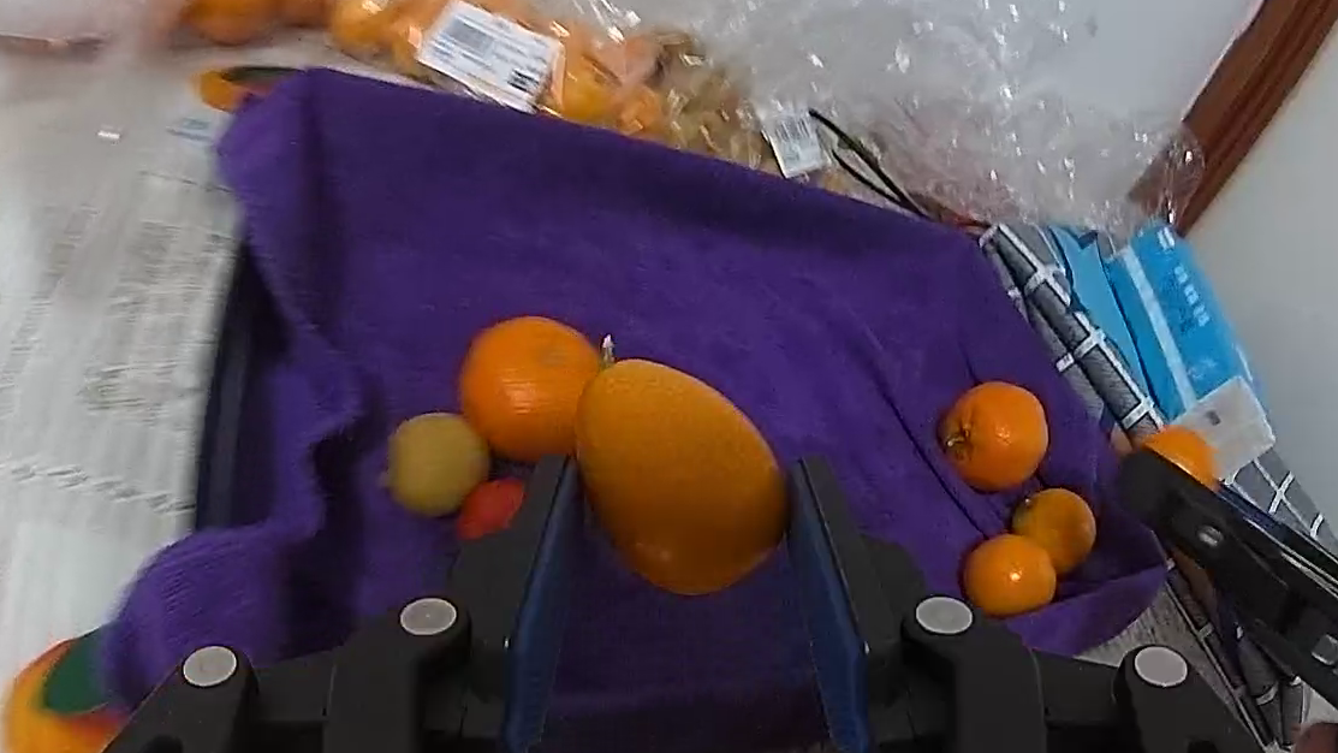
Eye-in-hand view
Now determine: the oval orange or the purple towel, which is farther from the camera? the purple towel
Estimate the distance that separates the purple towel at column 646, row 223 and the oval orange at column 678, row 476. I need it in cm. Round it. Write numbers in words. nineteen centimetres
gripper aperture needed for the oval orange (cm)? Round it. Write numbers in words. four centimetres
